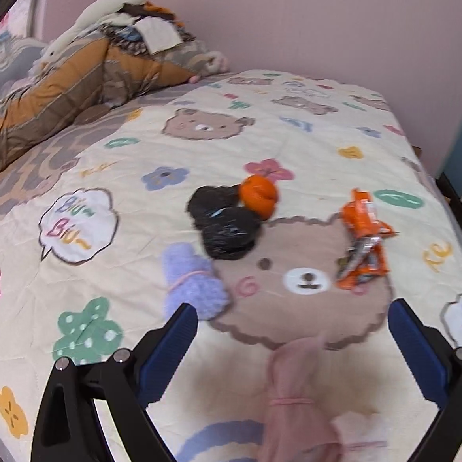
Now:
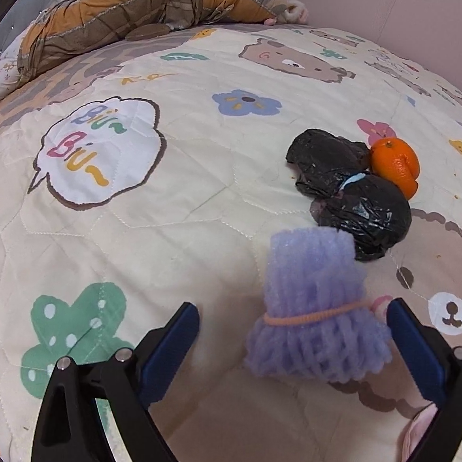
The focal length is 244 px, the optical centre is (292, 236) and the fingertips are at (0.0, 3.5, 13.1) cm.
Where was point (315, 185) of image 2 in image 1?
[199, 223]
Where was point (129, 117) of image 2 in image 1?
[94, 203]
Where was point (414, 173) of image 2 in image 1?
[270, 195]
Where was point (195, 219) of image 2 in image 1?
[140, 257]
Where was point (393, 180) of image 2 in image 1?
[249, 205]
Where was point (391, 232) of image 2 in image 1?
[238, 238]
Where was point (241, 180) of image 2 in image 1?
[162, 231]
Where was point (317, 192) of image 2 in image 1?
[201, 227]
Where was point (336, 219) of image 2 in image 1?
[206, 239]
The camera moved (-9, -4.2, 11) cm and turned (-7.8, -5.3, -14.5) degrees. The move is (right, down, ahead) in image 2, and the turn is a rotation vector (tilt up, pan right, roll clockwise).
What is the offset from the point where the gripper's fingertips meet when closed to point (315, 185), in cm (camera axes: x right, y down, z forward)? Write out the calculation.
Same point in image 1: (199, 223)
Lens distortion: too large to triangulate
Depth by eye: about 16.9 cm
Right of the camera = (x - centre x) * depth / focal length = (315 - 292) * 16.9 / 244 = 1.6 cm
Down from the camera = (y - centre y) * depth / focal length = (185 - 236) * 16.9 / 244 = -3.5 cm
From the fingertips = (right, down, depth) - fingertips = (1.6, -3.5, 16.9) - (0.0, 3.5, 13.1) = (1.6, -7.0, 3.8) cm
Would closing now pinch that exact spot? no
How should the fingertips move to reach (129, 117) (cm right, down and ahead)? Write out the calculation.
Same point in image 1: (94, 203)
Lens distortion: too large to triangulate
Depth by eye: about 18.6 cm
Right of the camera: about -16.7 cm
Down from the camera: about -12.3 cm
From the fingertips = (right, down, depth) - fingertips = (-16.7, -12.3, 18.6) - (0.0, 3.5, 13.1) = (-16.7, -15.8, 5.5) cm
Would closing now pinch that exact spot? no
